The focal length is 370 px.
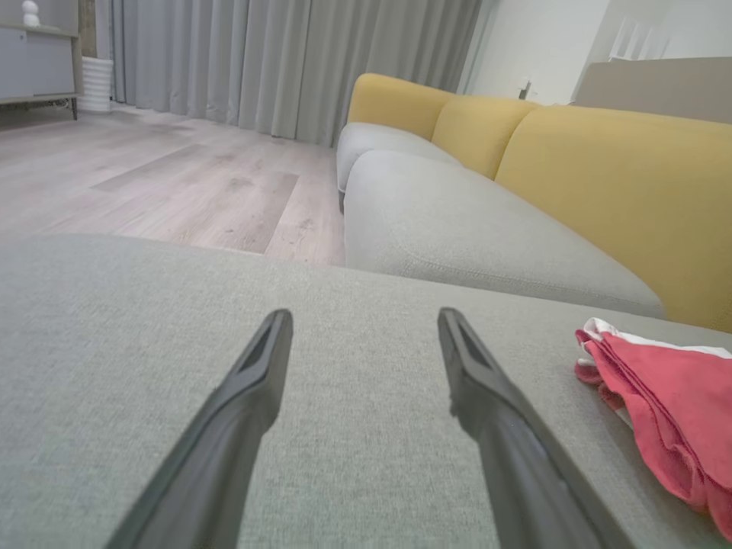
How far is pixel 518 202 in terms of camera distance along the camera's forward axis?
107.1 centimetres

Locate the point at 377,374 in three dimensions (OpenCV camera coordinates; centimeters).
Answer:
(0.8, 6.8, 24.9)

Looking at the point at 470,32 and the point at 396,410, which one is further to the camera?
the point at 470,32

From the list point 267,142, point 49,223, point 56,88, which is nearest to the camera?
point 49,223

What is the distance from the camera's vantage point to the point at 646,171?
0.87 metres

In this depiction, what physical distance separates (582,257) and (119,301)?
30.54 inches

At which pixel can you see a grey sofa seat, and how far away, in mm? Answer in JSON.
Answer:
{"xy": [469, 235], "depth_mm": 687}

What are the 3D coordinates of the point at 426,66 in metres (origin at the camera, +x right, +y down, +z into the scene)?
(0.534, -1.833, 3.352)

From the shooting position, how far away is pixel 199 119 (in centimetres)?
334.4

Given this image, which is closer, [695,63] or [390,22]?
[695,63]

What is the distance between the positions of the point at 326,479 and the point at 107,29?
156.60 inches

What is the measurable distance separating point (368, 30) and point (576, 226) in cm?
292.2

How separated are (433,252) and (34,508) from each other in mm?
563

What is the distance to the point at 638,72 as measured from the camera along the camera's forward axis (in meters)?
1.36

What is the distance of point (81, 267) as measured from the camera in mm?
304

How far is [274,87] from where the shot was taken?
329.2 cm

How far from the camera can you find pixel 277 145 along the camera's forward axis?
3.00 m

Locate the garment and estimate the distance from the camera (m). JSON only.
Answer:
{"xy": [705, 427], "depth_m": 0.204}

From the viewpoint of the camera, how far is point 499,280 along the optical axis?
62.1 centimetres

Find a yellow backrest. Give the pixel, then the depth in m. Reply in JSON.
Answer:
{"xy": [674, 207], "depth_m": 0.776}
